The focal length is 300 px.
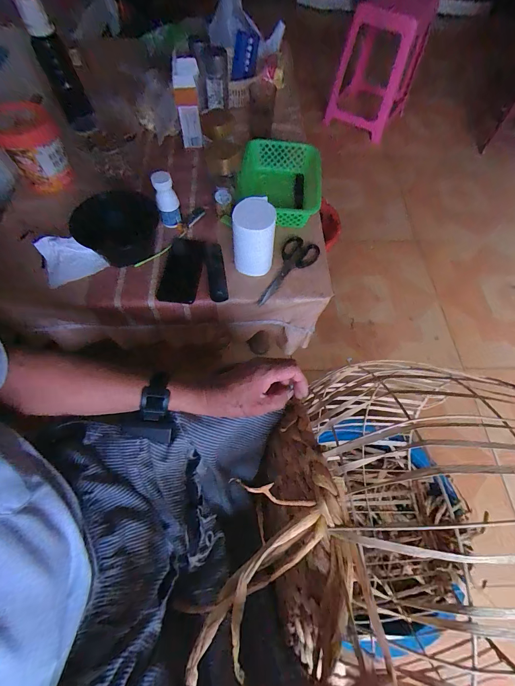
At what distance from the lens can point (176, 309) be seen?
0.610m

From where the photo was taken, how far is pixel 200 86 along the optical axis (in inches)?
27.62

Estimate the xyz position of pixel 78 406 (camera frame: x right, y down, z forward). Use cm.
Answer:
(-23.3, 8.3, 38.8)

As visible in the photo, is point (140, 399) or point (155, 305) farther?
point (155, 305)

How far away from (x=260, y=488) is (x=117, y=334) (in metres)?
0.555

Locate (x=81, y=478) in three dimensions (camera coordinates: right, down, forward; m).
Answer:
(-0.233, 0.180, 0.394)

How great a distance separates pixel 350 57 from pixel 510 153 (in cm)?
93.2

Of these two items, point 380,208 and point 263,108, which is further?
point 380,208

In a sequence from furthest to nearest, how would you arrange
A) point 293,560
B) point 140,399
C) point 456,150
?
point 456,150
point 140,399
point 293,560

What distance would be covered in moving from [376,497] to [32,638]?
0.739 metres

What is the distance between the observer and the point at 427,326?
3.544 feet

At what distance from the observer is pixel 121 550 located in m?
0.372

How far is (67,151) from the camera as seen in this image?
725 millimetres

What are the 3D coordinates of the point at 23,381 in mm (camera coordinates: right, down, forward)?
(-281, 47, 358)

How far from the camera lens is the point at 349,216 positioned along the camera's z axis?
135.9cm

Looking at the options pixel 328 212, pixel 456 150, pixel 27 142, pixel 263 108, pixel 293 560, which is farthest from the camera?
pixel 456 150

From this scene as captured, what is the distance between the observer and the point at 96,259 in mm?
627

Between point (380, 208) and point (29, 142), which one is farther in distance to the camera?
point (380, 208)

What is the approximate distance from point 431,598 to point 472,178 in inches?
71.66

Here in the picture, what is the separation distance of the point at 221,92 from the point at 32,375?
0.816 meters

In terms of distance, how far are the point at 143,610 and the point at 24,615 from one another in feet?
0.517

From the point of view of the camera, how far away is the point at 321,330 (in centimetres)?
104.6

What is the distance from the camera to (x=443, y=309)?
110.4 centimetres
